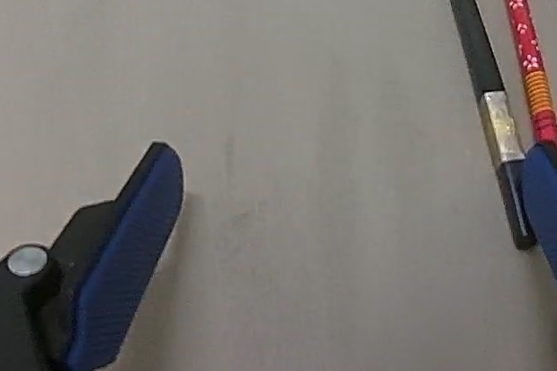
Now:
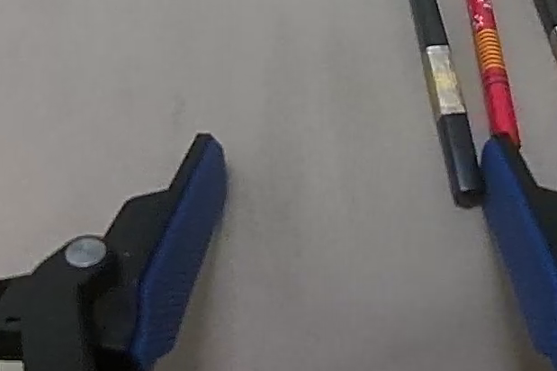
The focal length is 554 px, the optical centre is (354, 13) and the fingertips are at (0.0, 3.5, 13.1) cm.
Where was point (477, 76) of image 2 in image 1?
[528, 119]
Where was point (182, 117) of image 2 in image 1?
[230, 154]
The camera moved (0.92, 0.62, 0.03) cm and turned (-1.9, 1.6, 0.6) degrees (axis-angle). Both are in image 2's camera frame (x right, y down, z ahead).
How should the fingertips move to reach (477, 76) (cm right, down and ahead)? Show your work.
Same point in image 1: (528, 119)
Lens distortion: too large to triangulate
Depth ≈ 14.0 cm
Right of the camera = (x − centre x) × depth / focal length = (477 − 354) × 14.0 / 554 = 3.1 cm
Down from the camera = (y − centre y) × depth / focal length = (76 − 13) × 14.0 / 554 = 1.6 cm
From the fingertips = (right, down, depth) − fingertips = (3.1, 1.6, 14.0) − (0.0, 3.5, 13.1) = (3.1, -1.9, 0.9) cm
Between the fingers? maybe
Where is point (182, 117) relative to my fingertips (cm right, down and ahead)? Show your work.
Same point in image 1: (230, 154)
Lens distortion: too large to triangulate
Depth ≈ 13.3 cm
Right of the camera ≈ -4.3 cm
Down from the camera ≈ 2.6 cm
From the fingertips = (right, down, depth) − fingertips = (-4.3, 2.6, 13.3) − (0.0, 3.5, 13.1) = (-4.3, -0.9, 0.2) cm
Between the fingers? maybe
